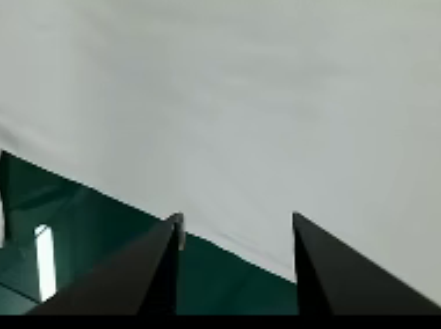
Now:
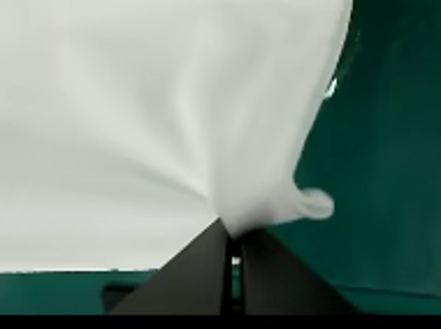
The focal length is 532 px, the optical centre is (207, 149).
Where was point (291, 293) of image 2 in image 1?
on the gripper
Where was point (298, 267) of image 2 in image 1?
on the gripper
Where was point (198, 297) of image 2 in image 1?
on the gripper
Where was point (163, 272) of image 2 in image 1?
on the gripper
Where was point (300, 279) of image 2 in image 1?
on the gripper
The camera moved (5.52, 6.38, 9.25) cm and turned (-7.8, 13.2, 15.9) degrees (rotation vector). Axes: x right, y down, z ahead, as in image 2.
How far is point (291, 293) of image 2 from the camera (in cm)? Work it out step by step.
Match in image 1: it moves with the camera, so can't triangulate
Estimated depth ≈ 11.9 cm
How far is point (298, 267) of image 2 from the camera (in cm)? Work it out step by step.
Match in image 1: it moves with the camera, so can't triangulate
Estimated depth ≈ 13.2 cm
